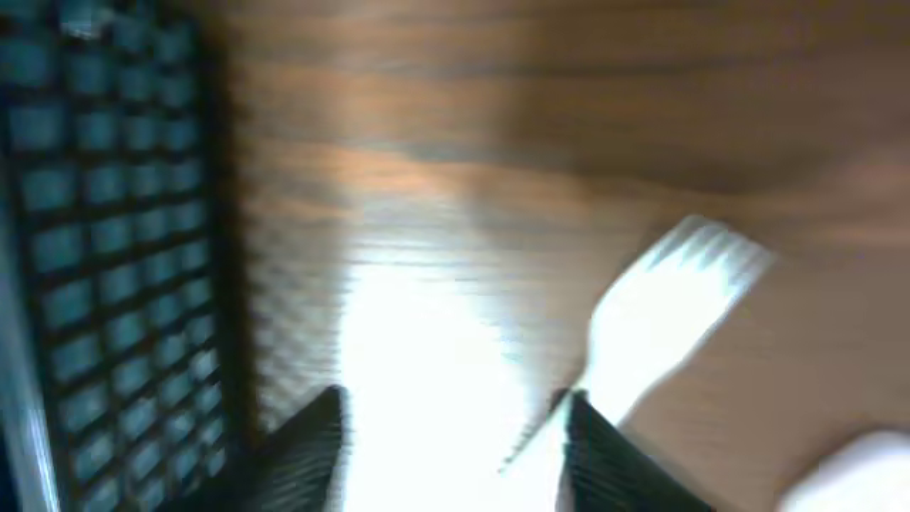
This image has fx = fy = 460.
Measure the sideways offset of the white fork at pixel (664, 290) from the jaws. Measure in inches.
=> 2.7 inches right
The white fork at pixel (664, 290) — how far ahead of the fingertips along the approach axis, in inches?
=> around 2.3 inches
